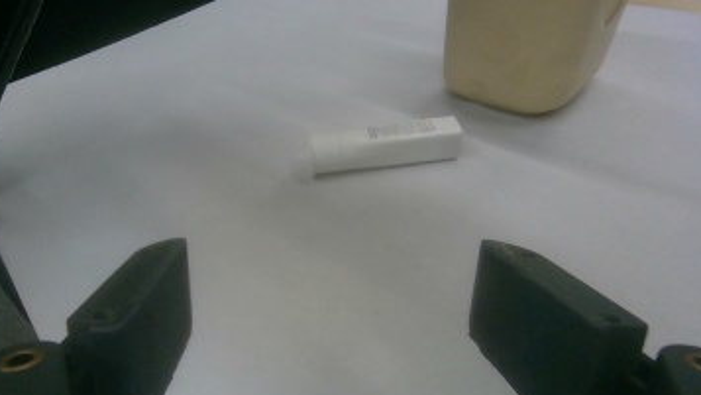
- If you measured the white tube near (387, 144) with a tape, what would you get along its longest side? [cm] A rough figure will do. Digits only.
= 9
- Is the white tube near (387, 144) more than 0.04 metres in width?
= no
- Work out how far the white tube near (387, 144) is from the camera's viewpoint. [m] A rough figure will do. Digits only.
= 0.25
